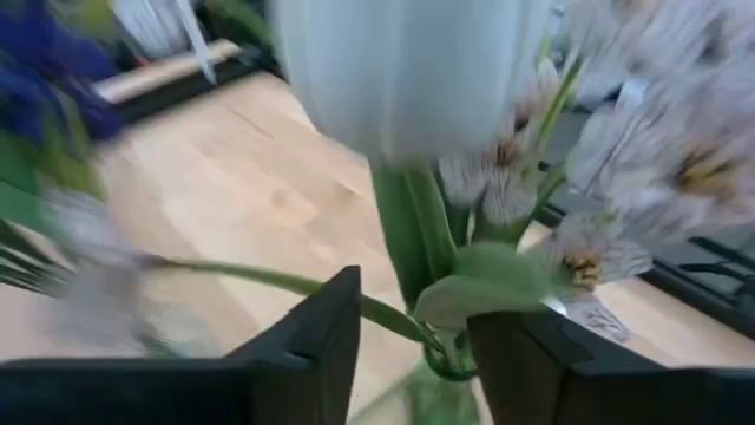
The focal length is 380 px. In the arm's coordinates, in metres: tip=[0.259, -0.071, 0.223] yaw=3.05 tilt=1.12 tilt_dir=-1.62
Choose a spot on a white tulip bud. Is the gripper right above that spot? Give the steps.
White tulip bud: pixel (401, 71)
Where the gripper would land: (416, 279)
Gap right in the picture ≈ -0.002 m
Gap up in the picture ≈ -0.003 m
Picture right, in the arm's axes = (cos(yaw), sin(yaw)) = (cos(3.05), sin(3.05)) = (-0.996, 0.091)
Picture up, in the arm's axes = (-sin(yaw), cos(yaw)) = (-0.091, -0.996)
Move = gap right * picture right + gap up * picture up = -0.002 * (-0.996, 0.091) + (-0.003) * (-0.091, -0.996) = (0.002, 0.003) m
New position = tip + move = (0.259, -0.071) + (0.002, 0.003) = (0.261, -0.068) m
Length of the move = sqrt(0.002^2 + 0.003^2) = 0.004 m
Lined up (within 0.02 m)? 0.004 < 0.02, so yes
